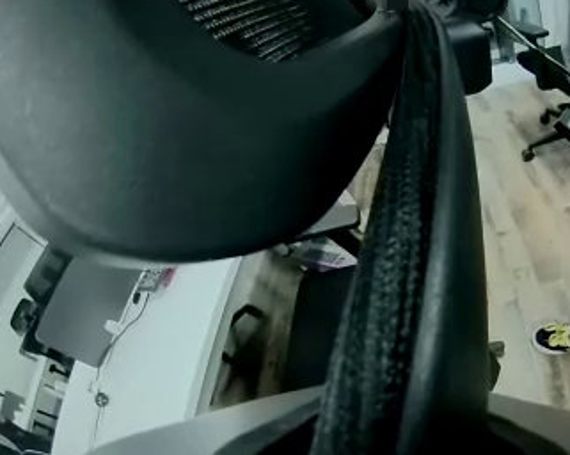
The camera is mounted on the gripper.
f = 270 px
(1) Distance from camera to the surface at (476,23): does it exceed 40 cm? True or false?
Solution: False.
(2) Can you tell how far the surface at (276,297) is from the camera in cm? Digits only.
Solution: 168.4
(3) What's the camera's distance to the surface at (551,214) in cm? Digits only.
Solution: 78.8
(4) For the log: distance between the surface at (551,214) and the surface at (247,331) in cm? Digits only.
Solution: 179.1
(5) distance from camera to the surface at (505,98) in cm? Digits only.
Solution: 139.0
(6) Quick one: depth of the surface at (212,331) in cm? Digits only.
Solution: 55.8
(7) hey which is further back, the surface at (247,331) or the surface at (187,379)
Solution: surface at (247,331)
